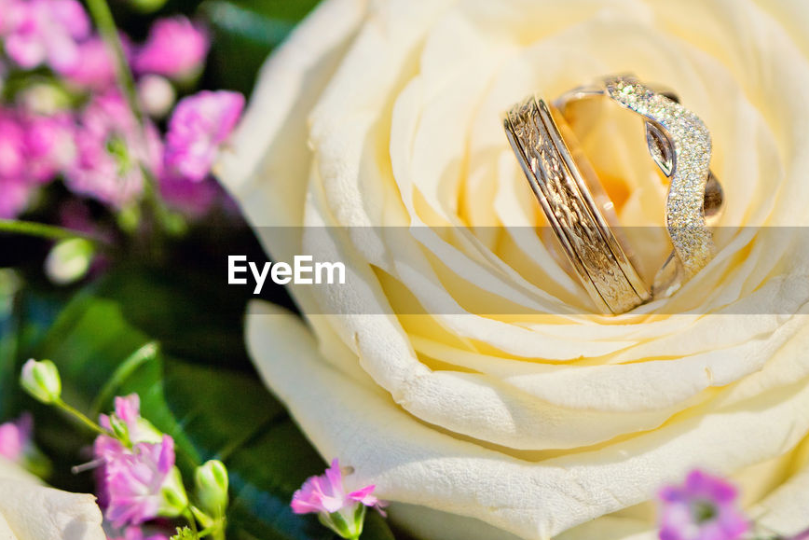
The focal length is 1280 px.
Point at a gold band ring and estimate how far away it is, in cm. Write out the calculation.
Position in the image: (594, 203)
Opposite edges: (557, 98), (679, 284)
Span in pixels = sqrt((679 - 557)^2 + (284 - 98)^2) = 222 px
True span ≈ 1.9 cm
Depth = focal length * true span / span in pixels = 1280 * 1.9 / 222 = 11.0 cm
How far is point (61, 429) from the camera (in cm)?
12.4
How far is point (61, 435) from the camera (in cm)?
12.4
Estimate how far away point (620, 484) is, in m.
0.10
